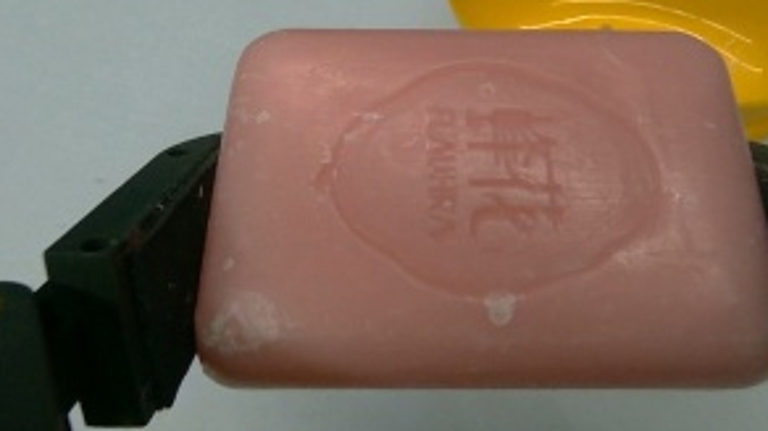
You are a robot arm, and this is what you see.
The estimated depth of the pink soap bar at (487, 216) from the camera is 7.5 centimetres.
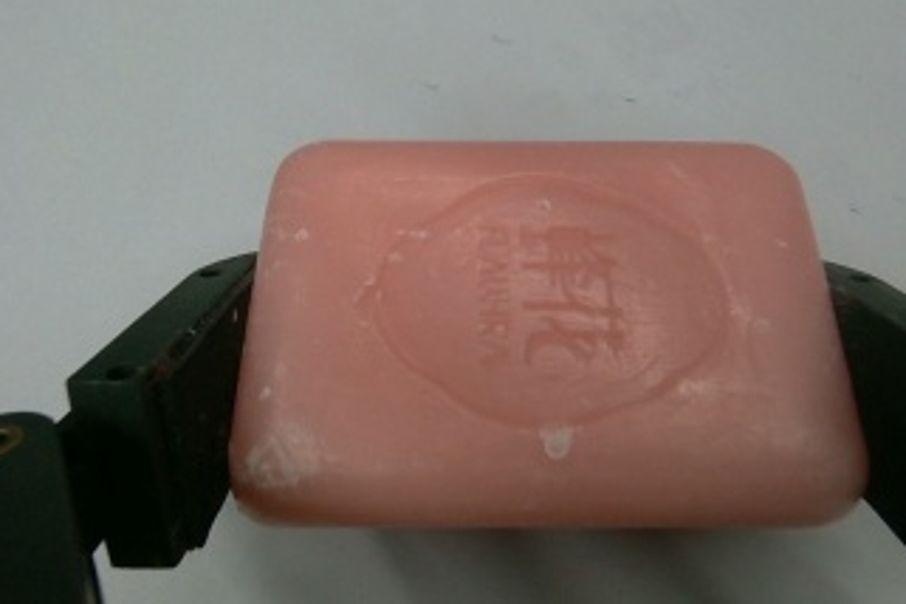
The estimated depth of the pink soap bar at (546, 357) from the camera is 7.4 centimetres.
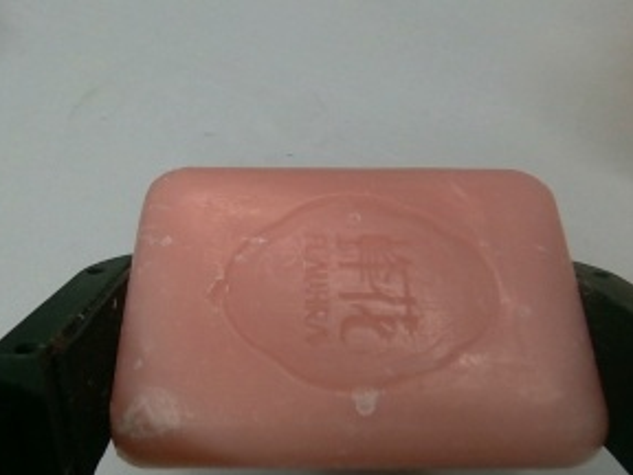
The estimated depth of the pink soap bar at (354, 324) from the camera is 7.5 centimetres.
